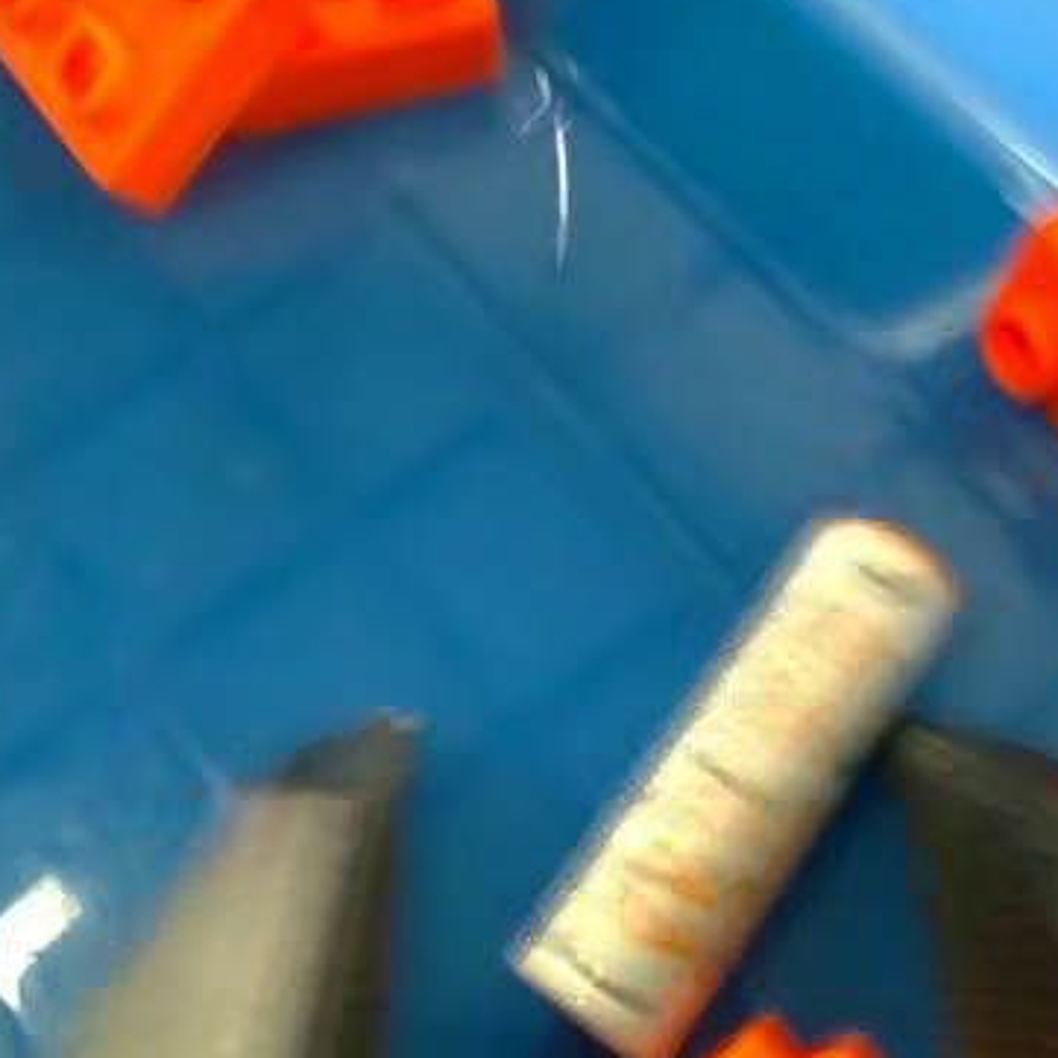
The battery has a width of 0.015 m.
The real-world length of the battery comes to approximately 0.051 m.
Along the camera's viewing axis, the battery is 0.095 m out.
